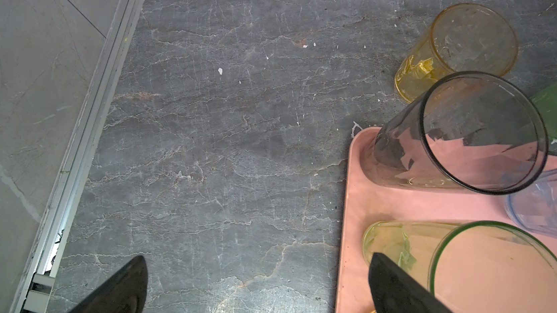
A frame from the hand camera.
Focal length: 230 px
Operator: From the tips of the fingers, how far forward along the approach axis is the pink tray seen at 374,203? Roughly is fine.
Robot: About 0.15 m.
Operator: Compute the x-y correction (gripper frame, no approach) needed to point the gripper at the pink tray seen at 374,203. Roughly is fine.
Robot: Right 0.15 m; down 0.10 m.
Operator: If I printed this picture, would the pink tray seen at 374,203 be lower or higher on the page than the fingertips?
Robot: Higher.
